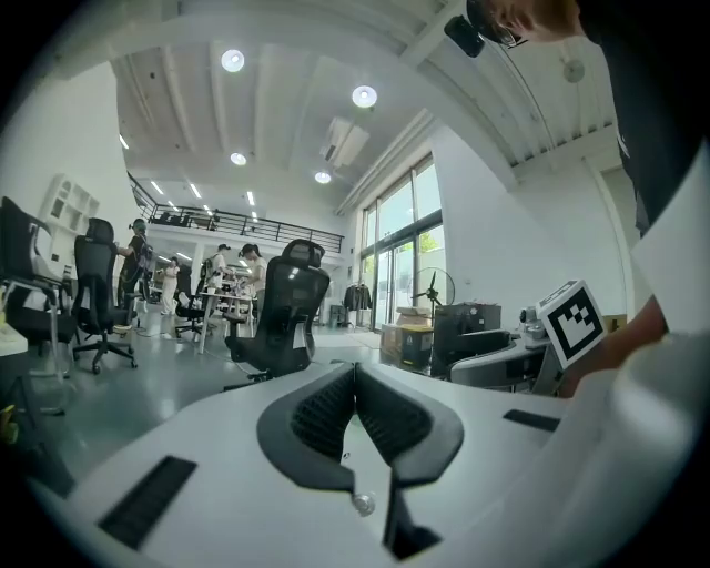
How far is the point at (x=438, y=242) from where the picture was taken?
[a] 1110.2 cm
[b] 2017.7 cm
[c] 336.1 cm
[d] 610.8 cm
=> c
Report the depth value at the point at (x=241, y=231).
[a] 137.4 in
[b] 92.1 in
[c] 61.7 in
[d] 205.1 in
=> d
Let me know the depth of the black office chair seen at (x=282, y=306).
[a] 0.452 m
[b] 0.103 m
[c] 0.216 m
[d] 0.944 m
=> d
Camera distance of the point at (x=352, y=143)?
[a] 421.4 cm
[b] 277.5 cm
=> a
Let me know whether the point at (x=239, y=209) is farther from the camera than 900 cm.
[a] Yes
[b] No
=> b
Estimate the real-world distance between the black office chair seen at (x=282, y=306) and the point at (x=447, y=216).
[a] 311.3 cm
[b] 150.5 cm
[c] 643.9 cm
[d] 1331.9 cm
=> a
